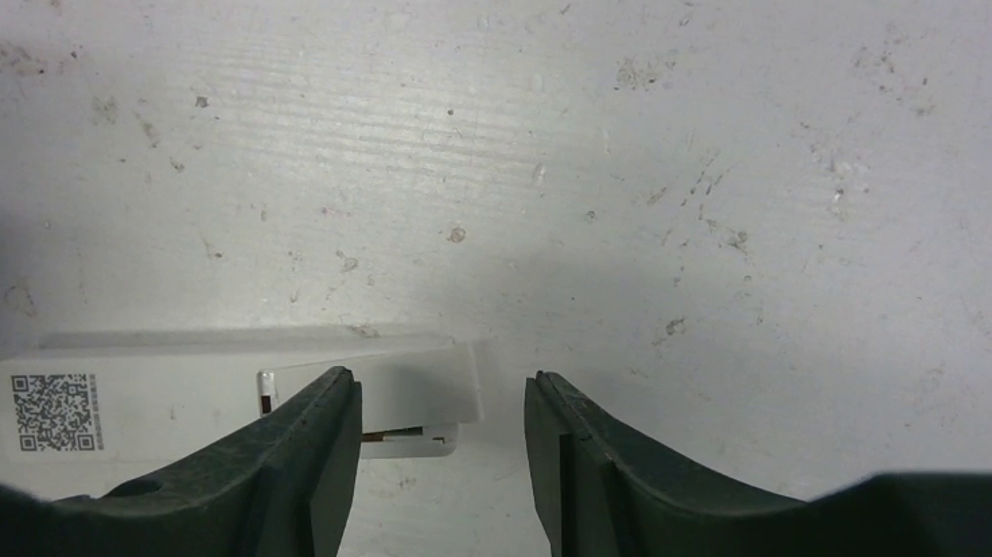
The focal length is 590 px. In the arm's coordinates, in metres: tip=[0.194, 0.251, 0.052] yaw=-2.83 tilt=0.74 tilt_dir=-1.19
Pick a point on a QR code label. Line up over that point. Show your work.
QR code label: pixel (55, 397)
Going straight down, the gripper lands at: (451, 348)
Offset right in the picture ~ -0.124 m
Offset up in the picture ~ -0.015 m
Picture right, in the arm's axes = (cos(yaw), sin(yaw)) = (cos(-2.83), sin(-2.83)) = (-0.952, -0.307)
Picture up, in the arm's axes = (-sin(yaw), cos(yaw)) = (0.307, -0.952)
Move = offset right * picture right + offset up * picture up = -0.124 * (-0.952, -0.307) + (-0.015) * (0.307, -0.952) = (0.113, 0.052) m
New position = tip + move = (0.194, 0.251) + (0.113, 0.052) = (0.307, 0.303) m
Length of the move = sqrt(0.113**2 + 0.052**2) = 0.124 m
Lined up before moving (within 0.02 m)? 0.124 >= 0.02, so no
